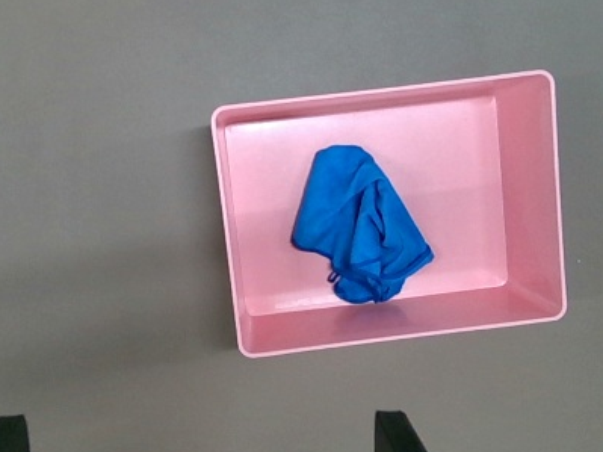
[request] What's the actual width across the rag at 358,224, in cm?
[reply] 10.3
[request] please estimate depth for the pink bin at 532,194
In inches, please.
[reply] 23.1
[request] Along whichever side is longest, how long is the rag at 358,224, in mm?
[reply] 153
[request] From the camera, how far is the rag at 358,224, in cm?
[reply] 60.0
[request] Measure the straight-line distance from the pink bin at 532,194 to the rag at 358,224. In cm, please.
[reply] 17.7
